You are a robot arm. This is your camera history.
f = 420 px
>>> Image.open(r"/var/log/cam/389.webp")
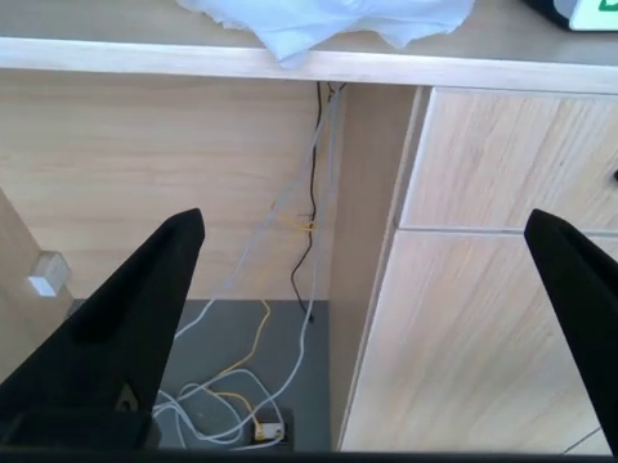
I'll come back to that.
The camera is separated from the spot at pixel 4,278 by 39.8 inches.
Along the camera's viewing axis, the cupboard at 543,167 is 12.2 inches out.
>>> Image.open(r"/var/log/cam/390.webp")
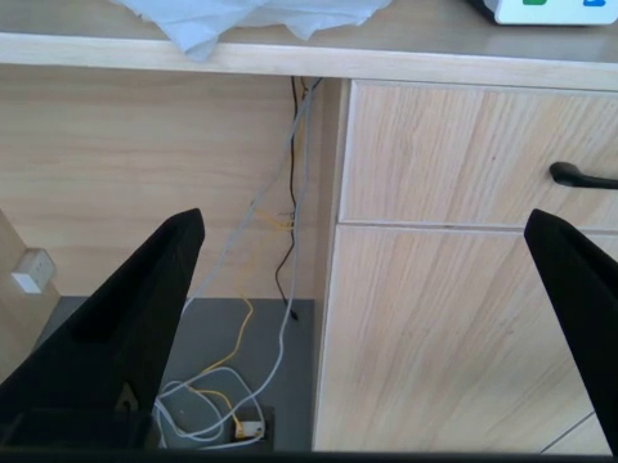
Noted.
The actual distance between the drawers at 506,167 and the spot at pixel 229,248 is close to 35.3 inches.
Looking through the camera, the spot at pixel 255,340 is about 46.9 inches away.
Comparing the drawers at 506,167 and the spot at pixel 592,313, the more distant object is the drawers at 506,167.
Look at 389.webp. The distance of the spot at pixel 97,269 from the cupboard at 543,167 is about 45.6 inches.
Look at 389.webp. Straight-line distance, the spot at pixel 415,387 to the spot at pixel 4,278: 36.4 inches.
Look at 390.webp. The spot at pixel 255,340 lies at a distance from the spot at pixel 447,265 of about 34.7 inches.
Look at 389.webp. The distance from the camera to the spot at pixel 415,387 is 23.1 inches.
